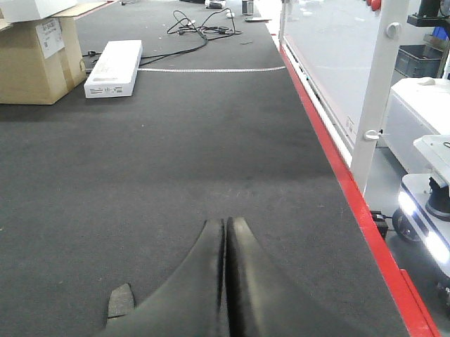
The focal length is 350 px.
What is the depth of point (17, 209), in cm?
62.9
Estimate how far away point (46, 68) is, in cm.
98.5
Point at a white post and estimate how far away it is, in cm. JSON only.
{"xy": [383, 84], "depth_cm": 60.9}
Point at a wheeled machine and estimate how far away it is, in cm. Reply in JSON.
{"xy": [429, 203], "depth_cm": 129.9}
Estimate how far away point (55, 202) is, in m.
0.644
